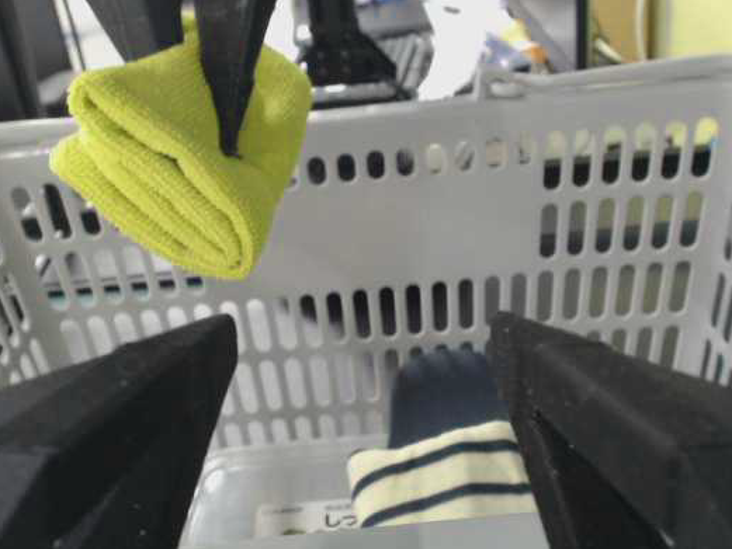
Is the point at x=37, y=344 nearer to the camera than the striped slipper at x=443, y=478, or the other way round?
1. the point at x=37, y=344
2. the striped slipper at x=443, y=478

2

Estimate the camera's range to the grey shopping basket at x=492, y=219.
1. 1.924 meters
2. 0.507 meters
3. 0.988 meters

2

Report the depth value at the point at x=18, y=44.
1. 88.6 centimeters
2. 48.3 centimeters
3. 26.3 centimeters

1

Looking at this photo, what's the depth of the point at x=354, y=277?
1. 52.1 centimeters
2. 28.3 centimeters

1

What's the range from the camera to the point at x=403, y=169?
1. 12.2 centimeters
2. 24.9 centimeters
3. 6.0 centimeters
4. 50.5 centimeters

4

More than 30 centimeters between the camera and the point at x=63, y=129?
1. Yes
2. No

1

